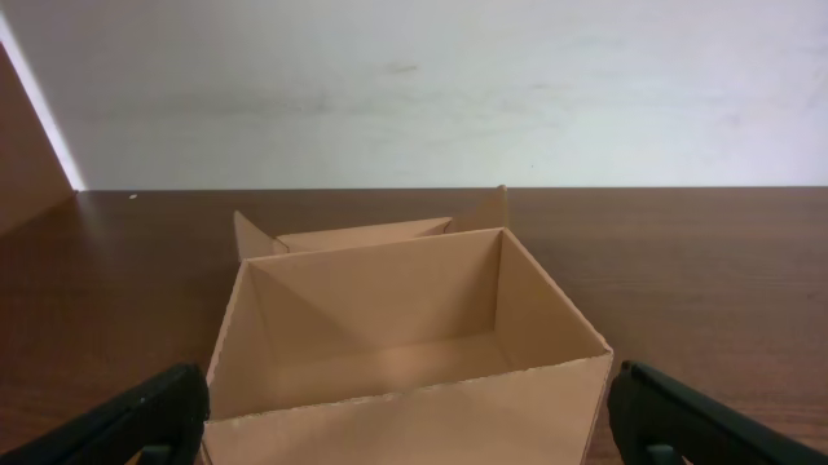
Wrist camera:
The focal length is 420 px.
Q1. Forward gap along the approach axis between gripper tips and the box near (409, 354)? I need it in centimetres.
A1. ~19 centimetres.

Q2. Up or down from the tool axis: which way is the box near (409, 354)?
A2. Down.

